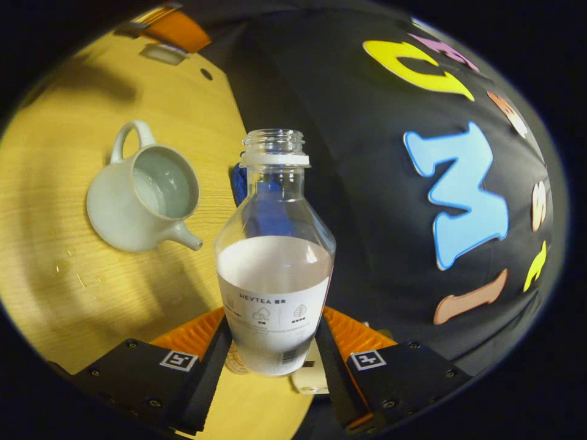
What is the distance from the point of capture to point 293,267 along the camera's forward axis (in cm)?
7.3

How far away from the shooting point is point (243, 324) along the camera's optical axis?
0.079 metres

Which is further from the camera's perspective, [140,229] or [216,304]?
[216,304]

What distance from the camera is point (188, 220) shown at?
206 mm

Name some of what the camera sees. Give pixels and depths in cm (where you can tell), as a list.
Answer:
- teapot (143, 202): 8.6 cm
- water bottle (274, 269)
- counter (63, 282)

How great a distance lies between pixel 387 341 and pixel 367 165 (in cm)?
37.9

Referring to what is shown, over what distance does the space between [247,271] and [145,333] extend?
134 mm

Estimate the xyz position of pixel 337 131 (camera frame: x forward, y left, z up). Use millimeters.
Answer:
(380, -101, 220)

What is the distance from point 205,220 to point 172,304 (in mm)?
130

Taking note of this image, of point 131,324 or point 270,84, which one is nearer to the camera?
point 131,324

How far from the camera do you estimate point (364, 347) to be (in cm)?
7.6

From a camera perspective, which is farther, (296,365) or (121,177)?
(296,365)

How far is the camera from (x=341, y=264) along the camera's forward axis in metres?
0.425

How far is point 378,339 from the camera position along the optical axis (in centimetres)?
8.2

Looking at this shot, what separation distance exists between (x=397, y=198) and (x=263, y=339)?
0.398 meters

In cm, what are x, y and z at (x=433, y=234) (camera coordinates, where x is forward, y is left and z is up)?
(36.5, -32.9, -3.4)

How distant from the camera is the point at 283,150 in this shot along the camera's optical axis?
0.254ft

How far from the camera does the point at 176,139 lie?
0.218 metres
